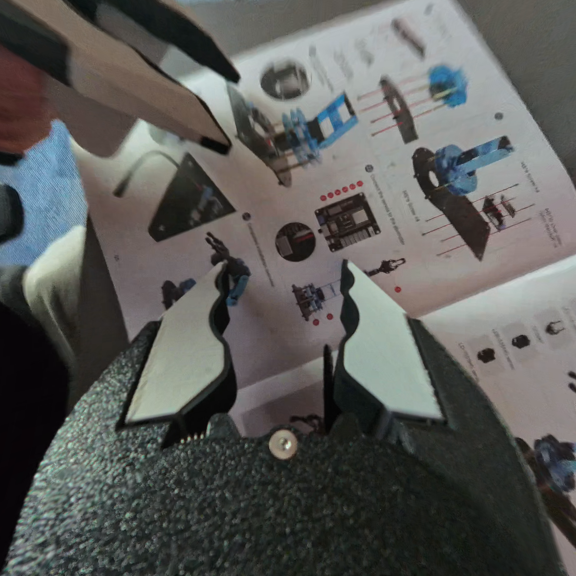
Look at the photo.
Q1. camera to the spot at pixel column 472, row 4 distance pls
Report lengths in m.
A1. 0.177

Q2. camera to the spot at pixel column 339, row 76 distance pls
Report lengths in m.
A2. 0.172

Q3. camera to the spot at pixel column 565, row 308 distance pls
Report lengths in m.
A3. 0.146

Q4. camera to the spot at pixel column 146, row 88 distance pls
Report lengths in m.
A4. 0.103

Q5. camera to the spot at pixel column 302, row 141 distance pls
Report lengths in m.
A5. 0.166

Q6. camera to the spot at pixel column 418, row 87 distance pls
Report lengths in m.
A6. 0.169

